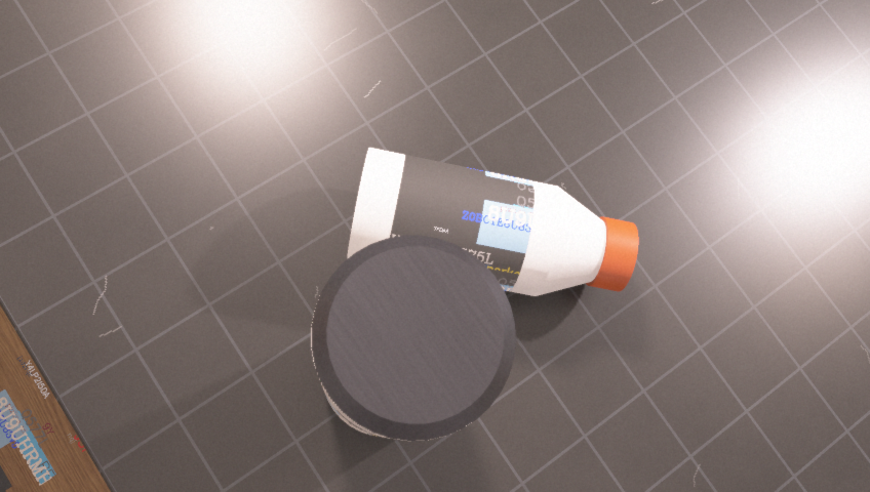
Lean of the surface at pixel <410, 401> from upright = 90°
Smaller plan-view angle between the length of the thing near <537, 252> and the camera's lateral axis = 10°
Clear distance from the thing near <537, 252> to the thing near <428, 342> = 1.3 cm
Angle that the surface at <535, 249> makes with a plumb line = 63°
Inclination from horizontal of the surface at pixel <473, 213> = 4°
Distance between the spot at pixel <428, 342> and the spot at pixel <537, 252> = 11.4 cm
